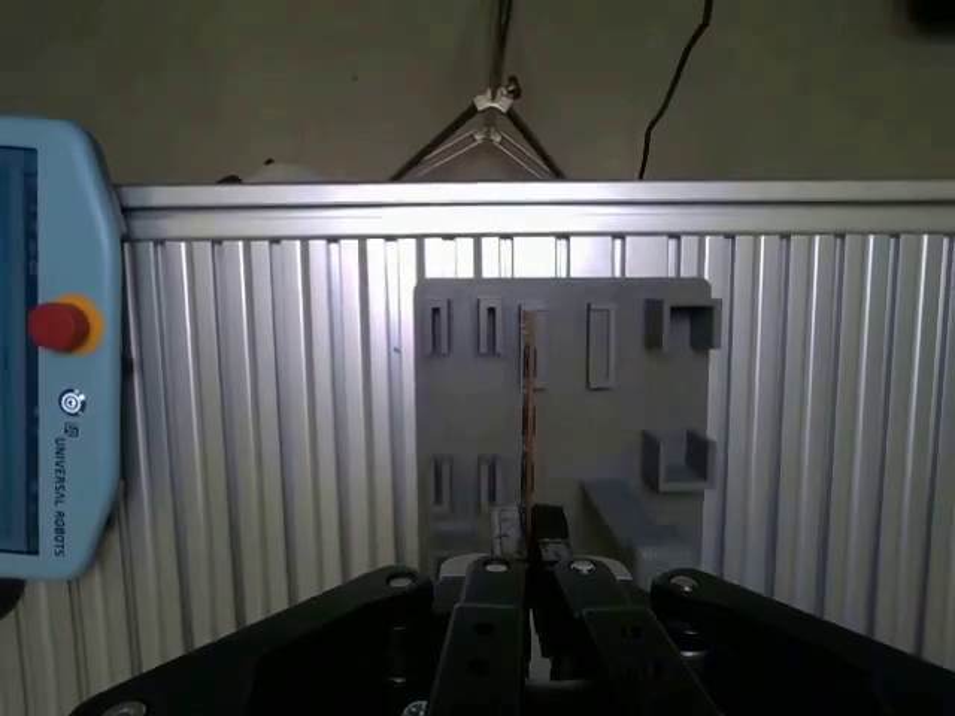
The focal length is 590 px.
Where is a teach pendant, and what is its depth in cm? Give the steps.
Pixel: (45, 343)
Edges: (61, 123), (61, 579)
Apparent size = 579 - 123 = 456 px
Real size ≈ 29.0 cm
Distance = focal length × real size / apparent size = 590 × 29.0 / 456 = 37.5 cm
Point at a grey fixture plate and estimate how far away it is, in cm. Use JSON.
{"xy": [575, 433], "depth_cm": 41.7}
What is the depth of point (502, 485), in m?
0.41
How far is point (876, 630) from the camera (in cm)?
44.8
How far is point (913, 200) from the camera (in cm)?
41.5
